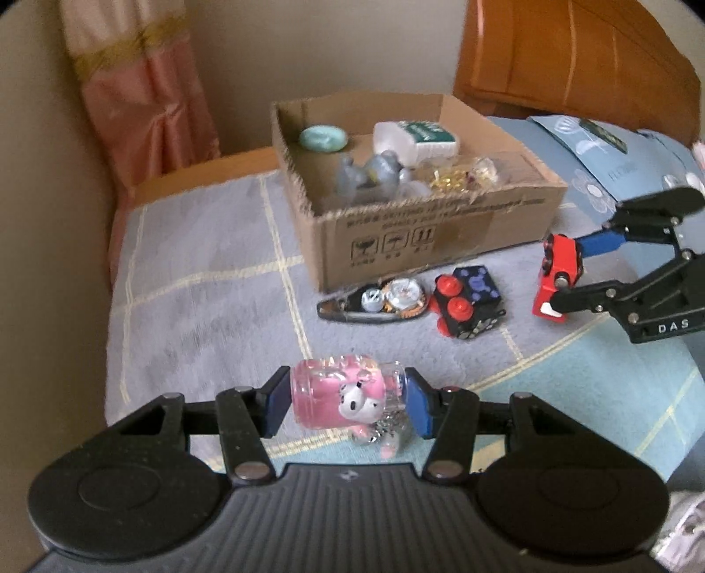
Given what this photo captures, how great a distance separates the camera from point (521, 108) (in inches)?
29.46

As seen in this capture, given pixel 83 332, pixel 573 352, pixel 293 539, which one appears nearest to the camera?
pixel 293 539

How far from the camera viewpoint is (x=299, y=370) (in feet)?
0.439

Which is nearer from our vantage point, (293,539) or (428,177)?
(293,539)

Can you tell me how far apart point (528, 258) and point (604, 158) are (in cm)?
63.1

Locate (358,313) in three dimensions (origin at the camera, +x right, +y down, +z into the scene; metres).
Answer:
(0.007, 0.012, 0.242)

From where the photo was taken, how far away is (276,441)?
19.1 centimetres

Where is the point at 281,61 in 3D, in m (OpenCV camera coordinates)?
(-0.183, -0.631, 0.700)

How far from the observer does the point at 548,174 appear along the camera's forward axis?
0.892 ft

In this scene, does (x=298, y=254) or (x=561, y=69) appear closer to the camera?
(x=298, y=254)

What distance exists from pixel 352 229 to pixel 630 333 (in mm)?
190

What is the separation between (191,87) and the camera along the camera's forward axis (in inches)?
20.92

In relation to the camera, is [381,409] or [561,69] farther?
[561,69]

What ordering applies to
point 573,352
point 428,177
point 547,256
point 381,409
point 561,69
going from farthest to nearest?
point 561,69 > point 428,177 > point 573,352 > point 547,256 > point 381,409

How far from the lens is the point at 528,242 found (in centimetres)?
30.2

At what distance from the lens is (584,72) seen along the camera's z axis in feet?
2.148

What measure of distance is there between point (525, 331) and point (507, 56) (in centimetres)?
80.8

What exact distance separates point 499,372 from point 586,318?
0.405ft

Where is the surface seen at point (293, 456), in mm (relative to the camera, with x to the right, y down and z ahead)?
(-35, 100, 187)

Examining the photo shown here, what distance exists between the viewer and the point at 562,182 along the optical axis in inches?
10.02

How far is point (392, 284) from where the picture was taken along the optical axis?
25.6cm

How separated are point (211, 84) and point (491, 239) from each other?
834 mm

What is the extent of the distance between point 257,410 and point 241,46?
904 millimetres
